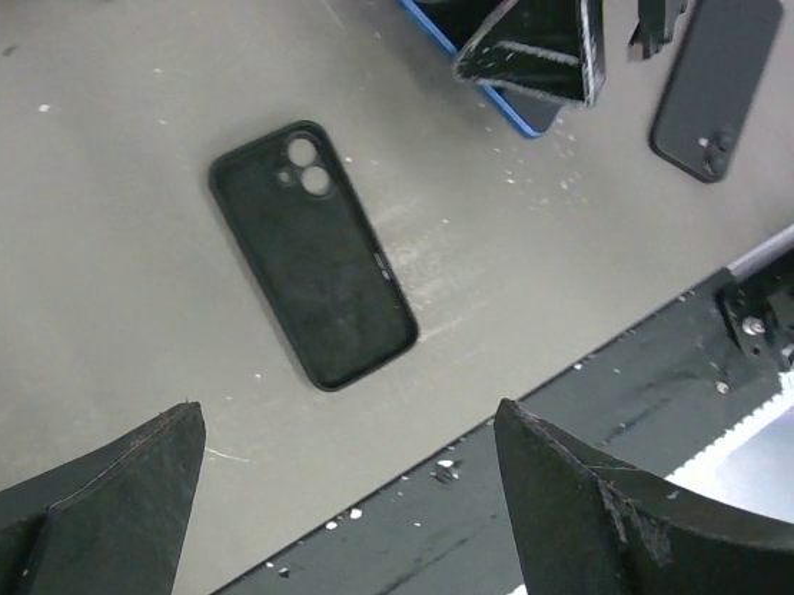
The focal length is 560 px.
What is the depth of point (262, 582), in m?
0.342
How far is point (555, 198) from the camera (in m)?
0.380
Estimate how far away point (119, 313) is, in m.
0.311
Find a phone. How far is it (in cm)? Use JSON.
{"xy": [286, 199], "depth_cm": 33.0}
